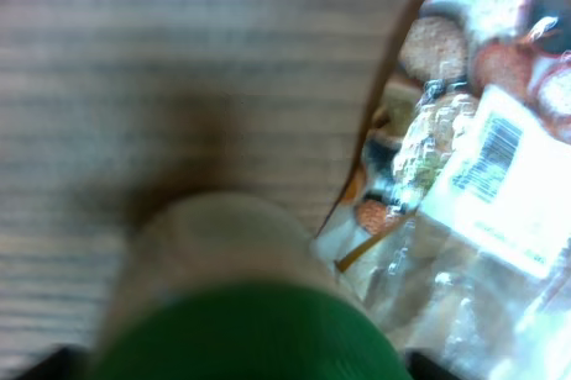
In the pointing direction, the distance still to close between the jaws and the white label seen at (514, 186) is 3.8 centimetres.
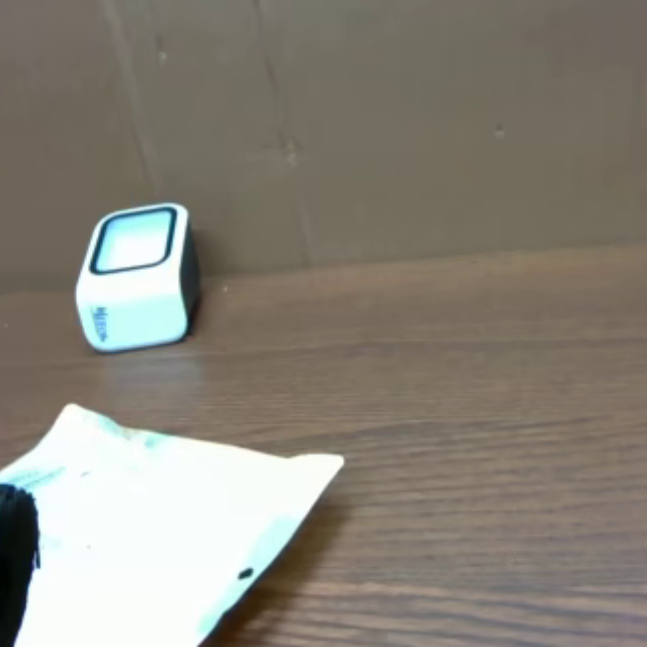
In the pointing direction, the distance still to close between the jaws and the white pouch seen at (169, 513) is 18.0 centimetres.
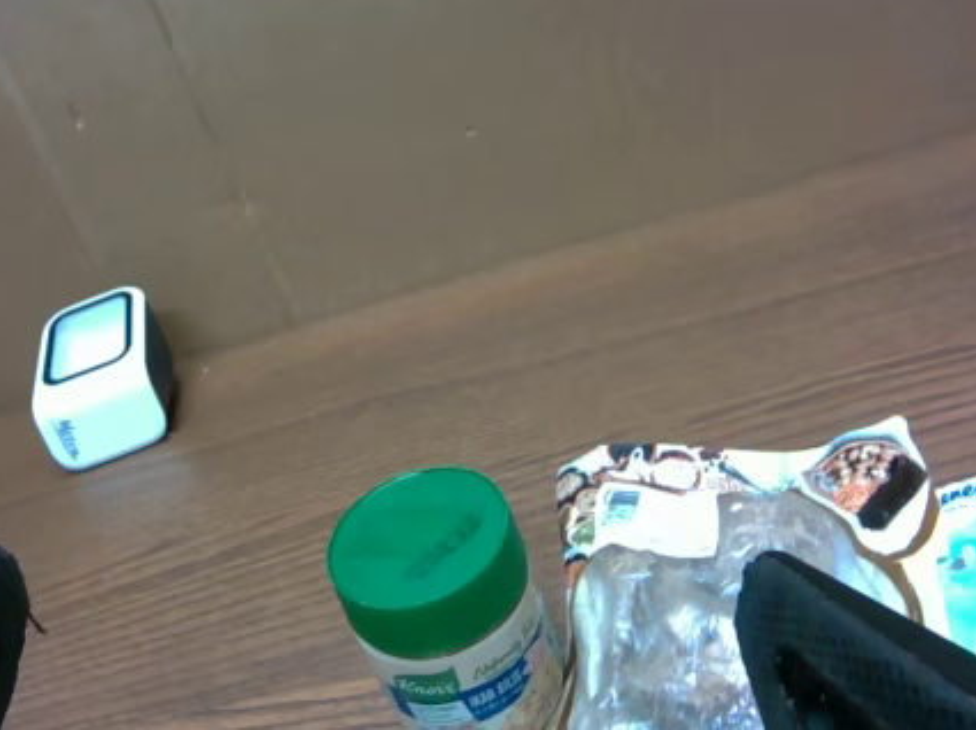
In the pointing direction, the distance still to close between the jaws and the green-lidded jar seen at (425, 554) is 11.4 centimetres.
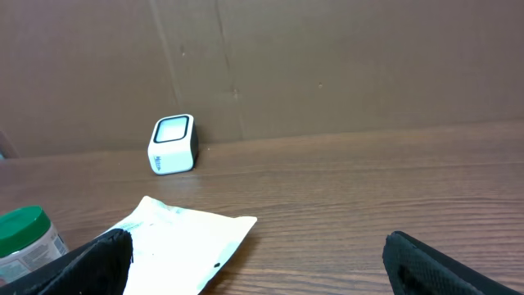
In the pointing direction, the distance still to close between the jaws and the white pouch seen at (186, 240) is 18.0 centimetres.
